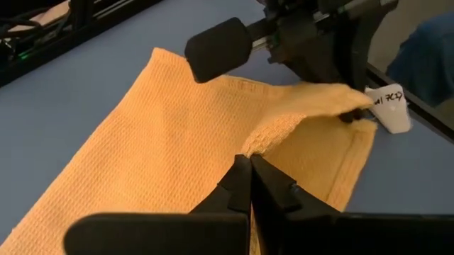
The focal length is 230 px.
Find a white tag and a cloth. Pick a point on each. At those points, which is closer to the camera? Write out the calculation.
White tag: pixel (390, 110), depth: about 16.6 cm
Cloth: pixel (150, 163), depth: about 20.6 cm
Depths: 16.6 < 20.6
Closer: white tag
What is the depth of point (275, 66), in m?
0.226
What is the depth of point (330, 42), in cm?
15.7
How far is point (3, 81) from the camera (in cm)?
33.0
